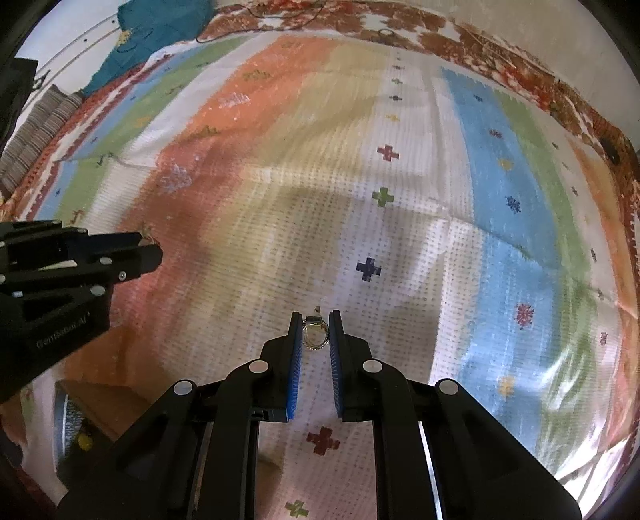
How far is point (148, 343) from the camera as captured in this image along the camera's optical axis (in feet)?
0.462

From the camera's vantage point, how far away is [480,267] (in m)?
0.154

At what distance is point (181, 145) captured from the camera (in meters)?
0.211

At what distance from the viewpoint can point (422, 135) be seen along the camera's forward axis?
211 millimetres

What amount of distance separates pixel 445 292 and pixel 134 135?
384 mm

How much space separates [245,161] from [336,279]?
13.1 cm

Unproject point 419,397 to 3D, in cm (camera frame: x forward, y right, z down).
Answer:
(6.4, 3.1, 4.2)

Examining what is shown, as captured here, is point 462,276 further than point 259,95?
No

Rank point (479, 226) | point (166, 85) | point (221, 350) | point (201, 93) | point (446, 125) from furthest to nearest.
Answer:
point (166, 85)
point (201, 93)
point (446, 125)
point (479, 226)
point (221, 350)

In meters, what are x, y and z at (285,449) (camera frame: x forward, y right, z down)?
(0.118, -0.021, 0.116)

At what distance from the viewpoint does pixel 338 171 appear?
18.7cm

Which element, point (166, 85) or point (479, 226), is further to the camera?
point (166, 85)

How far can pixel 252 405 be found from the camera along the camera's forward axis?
0.188 feet

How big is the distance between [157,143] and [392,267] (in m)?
0.279

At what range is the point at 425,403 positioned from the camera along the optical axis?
0.061 m

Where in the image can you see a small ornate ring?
(316, 335)

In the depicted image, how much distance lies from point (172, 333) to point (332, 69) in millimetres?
363

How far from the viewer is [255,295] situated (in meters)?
0.155
